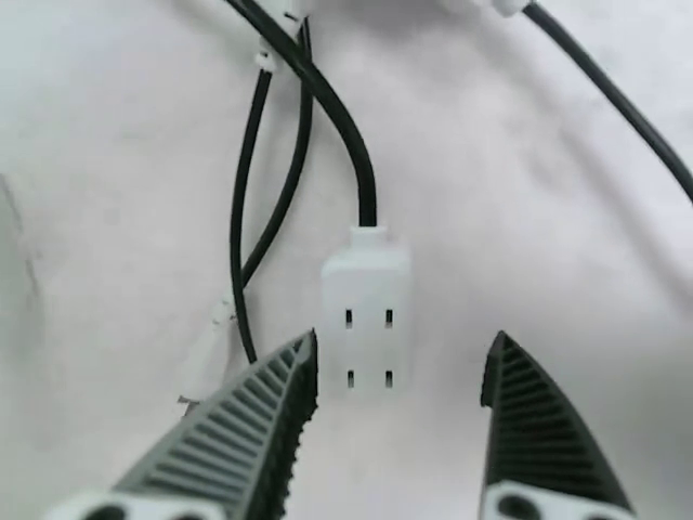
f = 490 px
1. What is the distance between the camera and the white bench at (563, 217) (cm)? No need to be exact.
Close to 14 cm.
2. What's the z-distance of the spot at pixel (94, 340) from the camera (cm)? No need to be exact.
It's 16 cm away.
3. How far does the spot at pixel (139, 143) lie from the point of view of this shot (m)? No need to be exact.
0.15 m, roughly.
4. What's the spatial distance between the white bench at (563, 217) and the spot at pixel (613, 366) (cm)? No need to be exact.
6 cm or so.
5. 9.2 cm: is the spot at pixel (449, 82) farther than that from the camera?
yes
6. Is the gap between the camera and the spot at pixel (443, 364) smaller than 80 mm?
no
